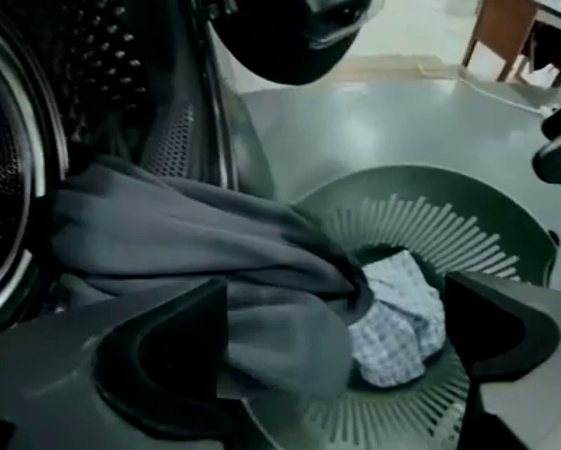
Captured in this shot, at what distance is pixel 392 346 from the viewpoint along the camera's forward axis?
13.21 inches

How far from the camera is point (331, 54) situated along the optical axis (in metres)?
0.364

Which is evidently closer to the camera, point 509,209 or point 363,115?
point 509,209

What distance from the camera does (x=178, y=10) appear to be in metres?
0.175

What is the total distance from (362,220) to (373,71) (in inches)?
39.82

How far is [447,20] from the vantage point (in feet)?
4.937

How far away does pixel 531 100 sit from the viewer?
1.545 ft

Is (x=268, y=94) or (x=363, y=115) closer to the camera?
(x=363, y=115)

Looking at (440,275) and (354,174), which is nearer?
(354,174)

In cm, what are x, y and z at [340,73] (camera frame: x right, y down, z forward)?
(28.0, -77.6, 91.5)

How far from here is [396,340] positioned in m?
0.334

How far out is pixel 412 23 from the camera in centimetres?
148.7

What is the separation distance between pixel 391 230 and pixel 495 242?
174 mm

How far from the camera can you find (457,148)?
1.619ft

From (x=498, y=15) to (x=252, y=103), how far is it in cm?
128.6

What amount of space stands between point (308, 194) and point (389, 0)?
4222 mm

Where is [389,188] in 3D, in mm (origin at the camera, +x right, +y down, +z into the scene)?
(137, -42, 252)

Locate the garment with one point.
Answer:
(190,238)
